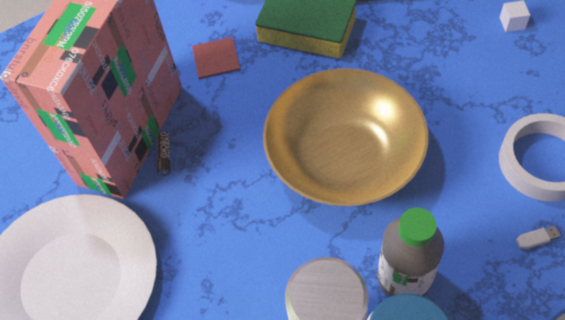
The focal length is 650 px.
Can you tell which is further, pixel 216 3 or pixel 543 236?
pixel 216 3

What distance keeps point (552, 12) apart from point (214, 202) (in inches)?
18.89

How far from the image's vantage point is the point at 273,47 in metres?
0.80

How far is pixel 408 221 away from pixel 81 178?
1.180 feet

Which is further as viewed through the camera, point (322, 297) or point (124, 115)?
point (124, 115)

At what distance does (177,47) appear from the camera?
81.4 centimetres

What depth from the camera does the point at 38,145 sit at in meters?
0.75

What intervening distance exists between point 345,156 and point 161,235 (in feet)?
0.71

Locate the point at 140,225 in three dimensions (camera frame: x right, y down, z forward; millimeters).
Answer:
(-147, 67, 669)

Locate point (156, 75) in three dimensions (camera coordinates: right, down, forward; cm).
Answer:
(-13.8, -9.3, 70.3)

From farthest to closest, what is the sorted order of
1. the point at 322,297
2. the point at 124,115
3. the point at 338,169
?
the point at 338,169 > the point at 124,115 > the point at 322,297

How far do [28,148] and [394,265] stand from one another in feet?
1.47

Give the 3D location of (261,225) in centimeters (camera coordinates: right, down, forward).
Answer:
(-2.2, 6.8, 67.8)

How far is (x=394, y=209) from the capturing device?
26.64 inches

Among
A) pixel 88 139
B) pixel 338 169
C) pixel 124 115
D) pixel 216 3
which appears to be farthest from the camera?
pixel 216 3

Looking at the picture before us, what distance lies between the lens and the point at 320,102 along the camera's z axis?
0.73m

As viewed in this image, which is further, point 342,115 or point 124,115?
point 342,115

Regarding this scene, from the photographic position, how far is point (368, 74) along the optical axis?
2.355 feet

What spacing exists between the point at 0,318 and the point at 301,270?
319 millimetres

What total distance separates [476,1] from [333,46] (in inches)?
7.96

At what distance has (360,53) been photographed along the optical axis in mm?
788

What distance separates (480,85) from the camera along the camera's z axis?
29.58 inches

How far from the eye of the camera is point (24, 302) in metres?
0.65
